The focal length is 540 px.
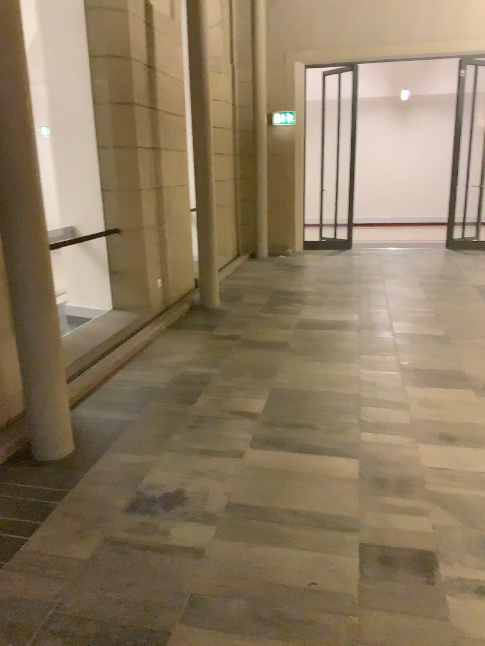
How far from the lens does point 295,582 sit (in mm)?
1995

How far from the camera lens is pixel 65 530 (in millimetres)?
2309

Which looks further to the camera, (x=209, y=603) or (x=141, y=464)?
(x=141, y=464)

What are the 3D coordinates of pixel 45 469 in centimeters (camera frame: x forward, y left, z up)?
(280, 102, -80)

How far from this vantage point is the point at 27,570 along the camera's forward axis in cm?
208

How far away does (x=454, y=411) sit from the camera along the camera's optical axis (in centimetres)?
337

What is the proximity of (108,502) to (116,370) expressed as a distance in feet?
5.52

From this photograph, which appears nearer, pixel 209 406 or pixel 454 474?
pixel 454 474

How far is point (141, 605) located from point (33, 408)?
136 centimetres

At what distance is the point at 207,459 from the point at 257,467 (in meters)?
0.28

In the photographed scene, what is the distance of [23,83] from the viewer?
249 centimetres

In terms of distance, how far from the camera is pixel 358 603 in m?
1.90

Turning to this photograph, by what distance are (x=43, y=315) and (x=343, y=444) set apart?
1754mm

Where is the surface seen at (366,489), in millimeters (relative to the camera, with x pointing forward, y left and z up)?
(2570, -595, -829)

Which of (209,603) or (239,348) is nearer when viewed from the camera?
(209,603)

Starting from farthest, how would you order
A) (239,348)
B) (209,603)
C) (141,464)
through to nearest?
(239,348) → (141,464) → (209,603)

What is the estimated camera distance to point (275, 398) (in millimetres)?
3588

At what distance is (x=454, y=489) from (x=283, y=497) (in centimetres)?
81

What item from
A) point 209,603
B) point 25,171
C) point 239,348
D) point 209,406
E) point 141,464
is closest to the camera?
point 209,603

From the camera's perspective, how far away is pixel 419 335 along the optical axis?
480cm

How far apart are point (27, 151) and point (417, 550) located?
8.04 feet

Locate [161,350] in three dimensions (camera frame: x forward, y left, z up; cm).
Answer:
(453, 67, -29)

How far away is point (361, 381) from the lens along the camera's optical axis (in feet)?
12.7
